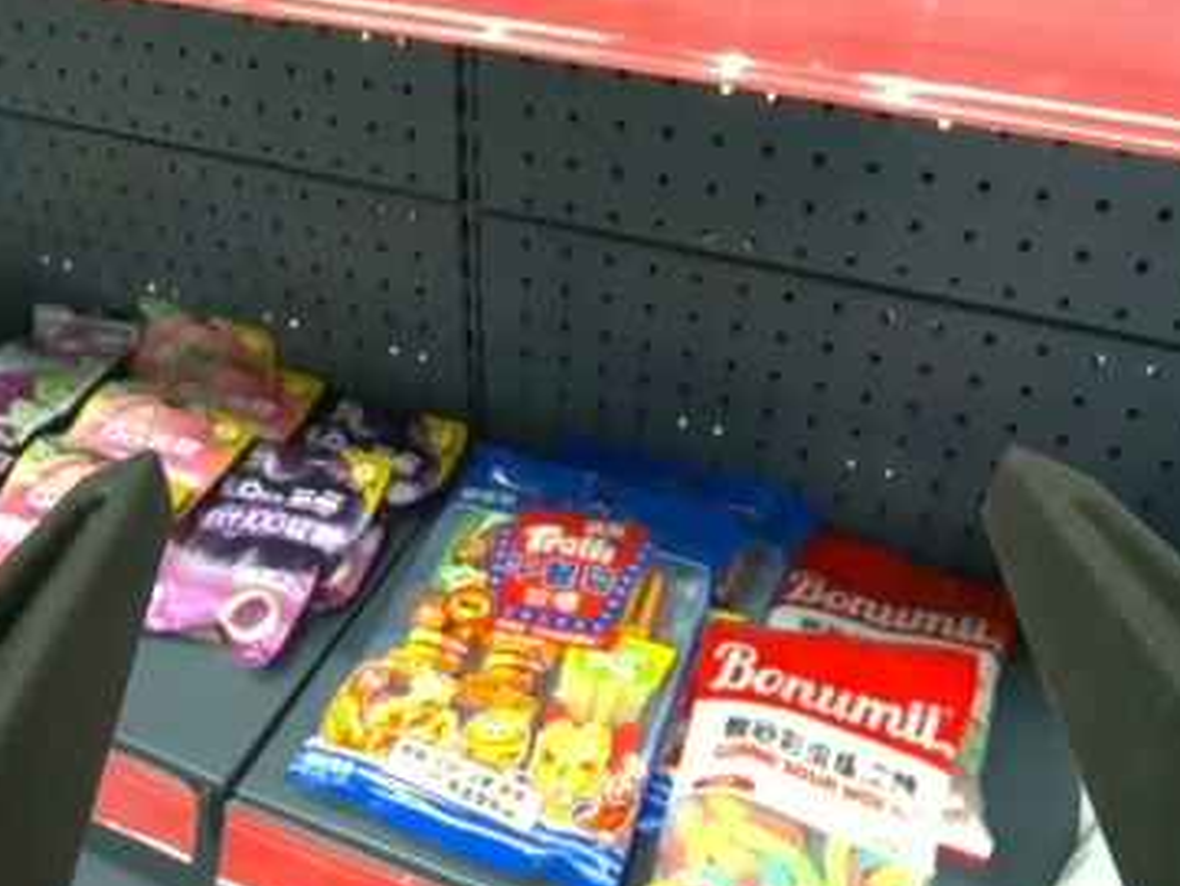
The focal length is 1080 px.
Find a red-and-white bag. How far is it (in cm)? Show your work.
Pixel: (795, 868)
Opposite edges: (671, 804), (936, 845)
Span in the image = √((936 - 671)² + (845 - 804)²) = 268 px
Real span ≈ 11.5 cm
Distance = focal length · real span / span in the image = 1080 · 11.5 / 268 = 46.3 cm
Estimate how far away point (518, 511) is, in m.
0.602
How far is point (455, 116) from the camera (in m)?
0.573
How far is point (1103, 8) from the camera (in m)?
0.150
